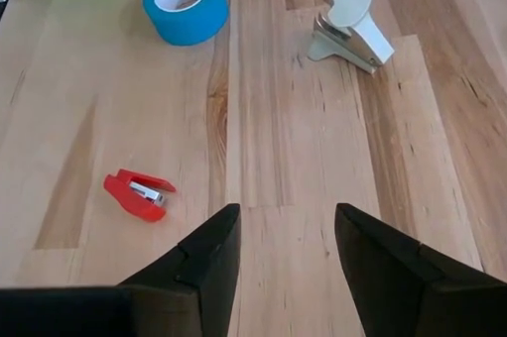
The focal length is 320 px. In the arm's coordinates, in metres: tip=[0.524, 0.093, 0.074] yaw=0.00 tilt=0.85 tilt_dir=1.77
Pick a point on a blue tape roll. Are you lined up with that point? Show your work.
Blue tape roll: at (189, 25)
Spot straight below the gripper: (312, 256)
Error right in the image ≈ -0.077 m
Error up in the image ≈ 0.162 m
Image right, in the arm's axes = (cos(yaw), sin(yaw)) = (cos(0.00), sin(0.00)) = (1.000, 0.000)
Image up, in the arm's axes = (-sin(yaw), cos(yaw)) = (0.000, 1.000)
Move = error right × image right + error up × image up = -0.077 × (1.000, 0.000) + 0.162 × (0.000, 1.000) = (-0.077, 0.162) m
Goal = tip + move = (0.524, 0.093) + (-0.077, 0.162) = (0.447, 0.255) m
Distance to move = √((-0.077)² + 0.162²) = 0.179 m
Lined up (within 0.02 m)? 0.179 ≥ 0.02, so no
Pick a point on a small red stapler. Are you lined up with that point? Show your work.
Small red stapler: at (133, 186)
Spot straight below the gripper: (312, 256)
Error right in the image ≈ -0.101 m
Error up in the image ≈ 0.039 m
Image right, in the arm's axes = (cos(yaw), sin(yaw)) = (cos(0.00), sin(0.00)) = (1.000, 0.000)
Image up, in the arm's axes = (-sin(yaw), cos(yaw)) = (0.000, 1.000)
Move = error right × image right + error up × image up = -0.101 × (1.000, 0.000) + 0.039 × (0.000, 1.000) = (-0.101, 0.039) m
Goal = tip + move = (0.524, 0.093) + (-0.101, 0.039) = (0.423, 0.132) m
Distance to move = √((-0.101)² + 0.039²) = 0.108 m
Lined up (within 0.02 m)? 0.108 ≥ 0.02, so no
